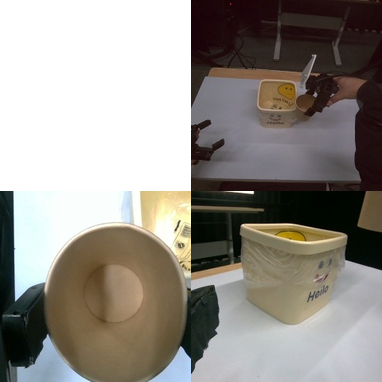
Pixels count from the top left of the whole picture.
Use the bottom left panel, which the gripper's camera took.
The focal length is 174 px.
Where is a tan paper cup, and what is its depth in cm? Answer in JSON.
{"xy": [115, 299], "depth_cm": 15.4}
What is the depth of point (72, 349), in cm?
8.7
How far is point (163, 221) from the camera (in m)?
0.30
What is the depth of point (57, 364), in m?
0.33
